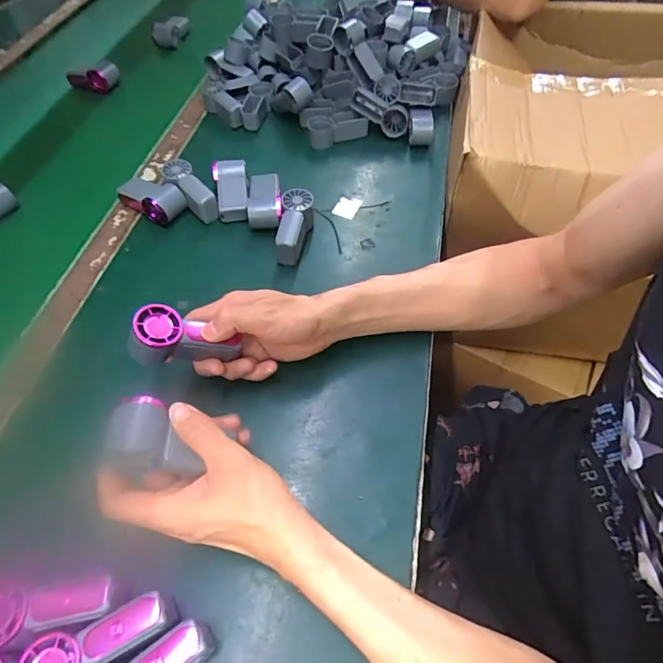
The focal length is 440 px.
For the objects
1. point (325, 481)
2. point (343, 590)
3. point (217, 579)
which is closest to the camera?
point (343, 590)

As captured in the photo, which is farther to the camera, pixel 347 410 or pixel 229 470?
pixel 347 410

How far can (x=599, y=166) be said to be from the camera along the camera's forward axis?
0.540 metres

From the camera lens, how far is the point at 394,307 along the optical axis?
0.443 metres

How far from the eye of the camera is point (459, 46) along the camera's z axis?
0.813 metres

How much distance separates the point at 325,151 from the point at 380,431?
446 millimetres

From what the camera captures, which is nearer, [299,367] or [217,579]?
[217,579]

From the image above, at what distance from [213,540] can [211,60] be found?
2.556 feet

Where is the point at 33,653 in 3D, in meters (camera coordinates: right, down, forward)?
(-0.197, 0.212, 0.290)

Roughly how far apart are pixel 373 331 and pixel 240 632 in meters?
0.282

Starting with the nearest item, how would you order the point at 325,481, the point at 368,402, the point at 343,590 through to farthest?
the point at 343,590 → the point at 325,481 → the point at 368,402

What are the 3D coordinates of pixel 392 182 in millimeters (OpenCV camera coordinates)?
(86, -209, 617)

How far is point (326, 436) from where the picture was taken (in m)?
0.421

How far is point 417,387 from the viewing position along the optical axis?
44.6 centimetres

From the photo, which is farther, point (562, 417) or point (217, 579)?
point (562, 417)

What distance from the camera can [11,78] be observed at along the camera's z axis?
2.873 feet

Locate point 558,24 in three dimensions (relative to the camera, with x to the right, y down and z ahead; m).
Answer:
(0.404, -0.546, 0.784)

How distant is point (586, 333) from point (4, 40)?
1.460m

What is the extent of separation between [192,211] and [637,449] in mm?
540

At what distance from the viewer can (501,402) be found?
0.521 metres

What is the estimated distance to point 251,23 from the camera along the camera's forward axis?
764 mm

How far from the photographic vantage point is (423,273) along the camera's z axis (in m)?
0.448

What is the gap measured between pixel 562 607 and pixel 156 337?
1.307ft
